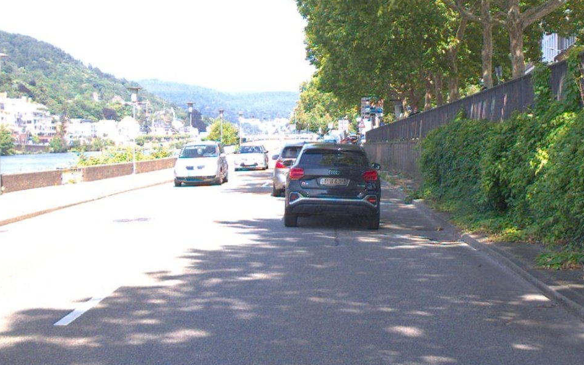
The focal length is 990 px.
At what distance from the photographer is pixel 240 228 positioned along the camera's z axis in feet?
59.2

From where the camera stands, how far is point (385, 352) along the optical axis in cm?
737

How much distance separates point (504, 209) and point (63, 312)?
397 inches

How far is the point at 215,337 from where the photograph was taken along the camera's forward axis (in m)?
8.08

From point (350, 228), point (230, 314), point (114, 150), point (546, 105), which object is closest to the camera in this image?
point (230, 314)

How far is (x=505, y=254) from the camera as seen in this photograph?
12858 millimetres

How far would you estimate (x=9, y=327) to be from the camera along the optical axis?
8534mm

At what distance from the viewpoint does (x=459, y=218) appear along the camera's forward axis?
59.8 ft

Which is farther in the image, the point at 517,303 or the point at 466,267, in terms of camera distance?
the point at 466,267

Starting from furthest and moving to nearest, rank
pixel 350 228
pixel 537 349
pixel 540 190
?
pixel 350 228
pixel 540 190
pixel 537 349

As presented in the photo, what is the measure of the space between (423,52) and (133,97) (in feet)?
48.8

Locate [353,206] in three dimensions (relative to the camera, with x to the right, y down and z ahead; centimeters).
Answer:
(110, 40, 1765)

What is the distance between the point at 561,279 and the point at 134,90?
136 feet

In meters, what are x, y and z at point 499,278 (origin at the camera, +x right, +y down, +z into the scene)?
(2.42, 1.07, 11.45)

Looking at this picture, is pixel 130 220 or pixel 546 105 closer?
pixel 546 105

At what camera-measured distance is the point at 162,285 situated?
10912mm

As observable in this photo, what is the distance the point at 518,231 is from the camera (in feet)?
47.4

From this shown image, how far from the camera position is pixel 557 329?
27.7ft

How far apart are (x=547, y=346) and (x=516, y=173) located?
7.69m

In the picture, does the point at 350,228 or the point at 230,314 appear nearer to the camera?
the point at 230,314

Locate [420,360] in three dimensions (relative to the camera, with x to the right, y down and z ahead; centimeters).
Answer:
(93, 122, 714)

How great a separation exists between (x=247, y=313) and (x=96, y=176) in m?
34.2

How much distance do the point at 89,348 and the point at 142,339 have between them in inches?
19.8
